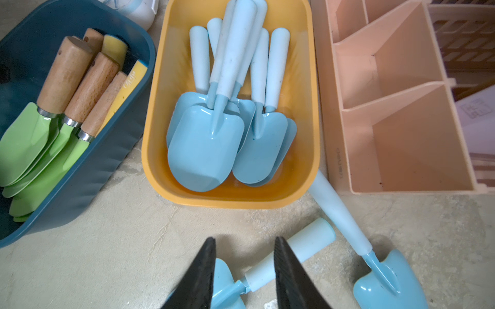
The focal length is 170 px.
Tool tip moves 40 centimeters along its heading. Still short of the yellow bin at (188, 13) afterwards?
No.
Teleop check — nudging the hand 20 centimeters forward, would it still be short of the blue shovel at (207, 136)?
No.
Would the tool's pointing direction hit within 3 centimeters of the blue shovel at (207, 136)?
No.
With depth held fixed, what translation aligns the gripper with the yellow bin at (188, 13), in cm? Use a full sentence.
Centering the claw on the yellow bin at (188, 13) means moving it 7.6 centimeters left and 13.9 centimeters up.
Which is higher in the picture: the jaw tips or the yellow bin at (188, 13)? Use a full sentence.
In the picture, the yellow bin at (188, 13) appears higher than the jaw tips.
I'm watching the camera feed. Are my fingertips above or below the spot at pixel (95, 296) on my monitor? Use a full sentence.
The fingertips appear above the spot at pixel (95, 296) in the image.
